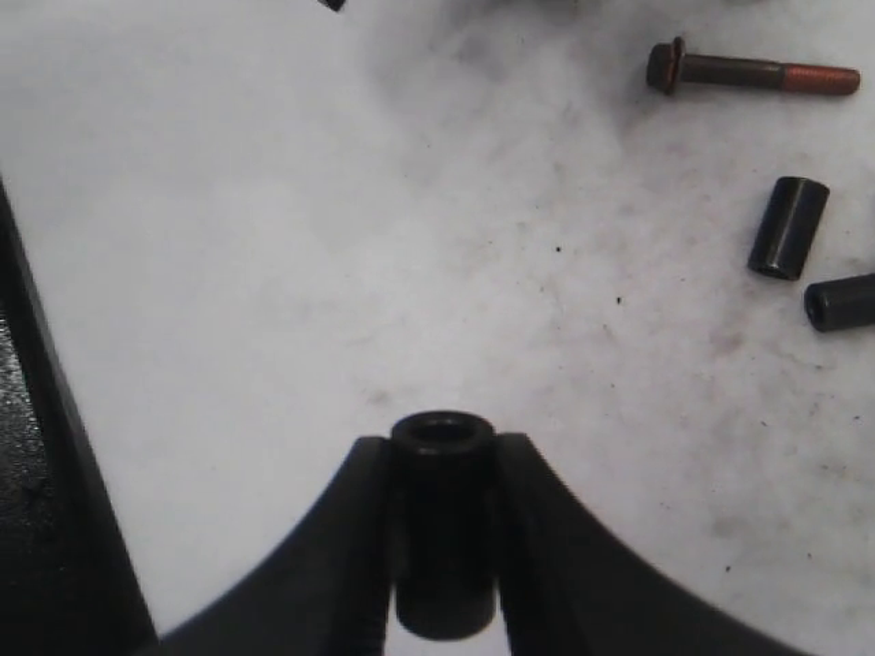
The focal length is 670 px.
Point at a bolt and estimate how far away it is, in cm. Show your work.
Pixel: (670, 67)
Opposite edges: (648, 65), (837, 67)
Size in the image = sqrt((837 - 648)^2 + (67 - 65)^2) = 189 px
True size: about 6.7 cm
Distance from the camera = focal length * true size / size in the image = 670 * 6.7 / 189 = 23.8 cm
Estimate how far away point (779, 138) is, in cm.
25.1
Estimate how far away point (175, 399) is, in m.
0.272
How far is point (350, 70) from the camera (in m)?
0.272
